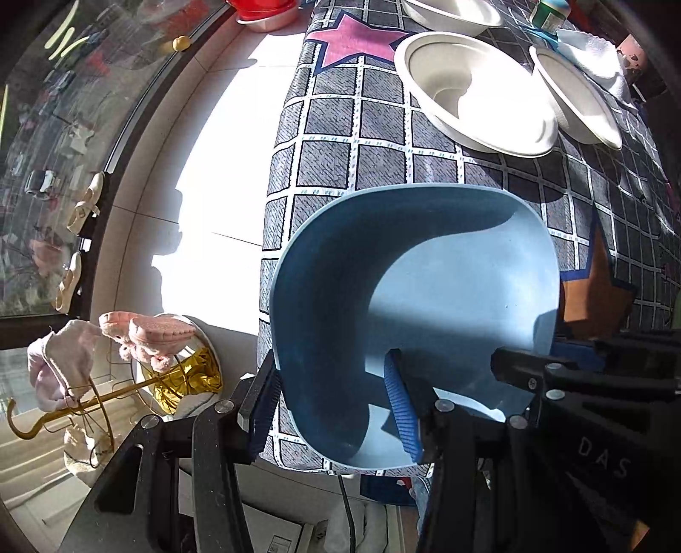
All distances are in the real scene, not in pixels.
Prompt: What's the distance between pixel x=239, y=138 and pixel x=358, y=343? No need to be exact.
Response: The distance is about 0.71 metres.

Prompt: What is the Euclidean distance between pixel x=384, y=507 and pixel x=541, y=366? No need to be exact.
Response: ~0.80 metres

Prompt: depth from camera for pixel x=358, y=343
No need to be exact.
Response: 0.14 metres or so.

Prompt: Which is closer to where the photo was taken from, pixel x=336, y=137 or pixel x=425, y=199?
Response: Pixel x=425, y=199 is closest.

